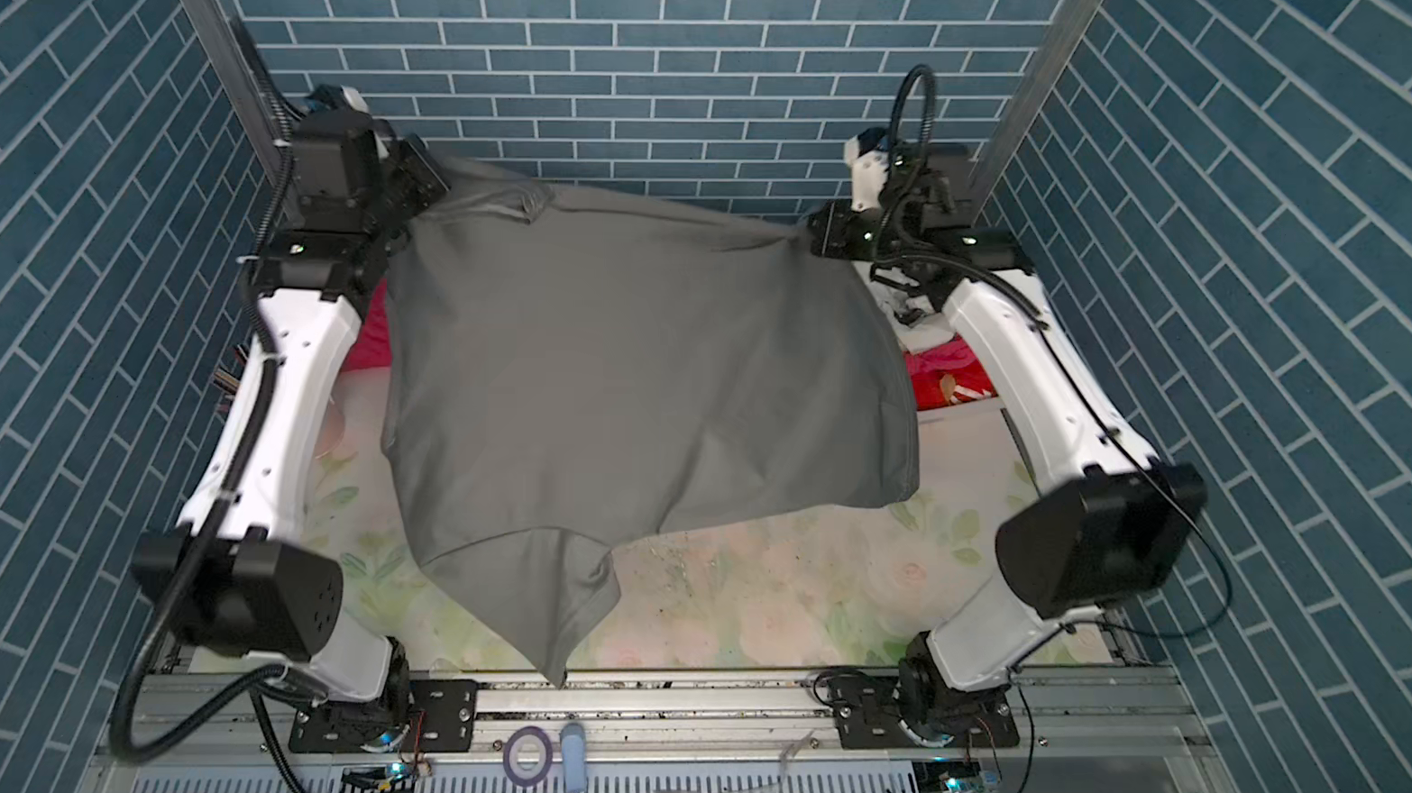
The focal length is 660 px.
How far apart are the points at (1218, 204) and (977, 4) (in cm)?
40.0
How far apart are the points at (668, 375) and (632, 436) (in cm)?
44.1
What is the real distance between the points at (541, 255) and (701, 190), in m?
0.525
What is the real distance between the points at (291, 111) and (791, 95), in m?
0.730
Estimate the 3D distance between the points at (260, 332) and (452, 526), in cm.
23.6
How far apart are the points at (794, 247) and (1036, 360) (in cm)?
34.5
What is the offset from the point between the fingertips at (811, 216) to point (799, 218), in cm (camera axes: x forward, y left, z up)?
0.8, 1.4, -0.1
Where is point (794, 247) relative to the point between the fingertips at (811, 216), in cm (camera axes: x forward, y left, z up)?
-0.9, 2.4, -3.9
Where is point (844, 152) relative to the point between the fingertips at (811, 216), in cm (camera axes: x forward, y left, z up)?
-6.7, -1.7, 6.5
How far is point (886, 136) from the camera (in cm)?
70.3
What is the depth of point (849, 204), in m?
0.723
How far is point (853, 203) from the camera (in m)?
0.724
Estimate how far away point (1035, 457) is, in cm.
48.0
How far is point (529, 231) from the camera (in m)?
0.715
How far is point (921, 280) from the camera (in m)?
0.583
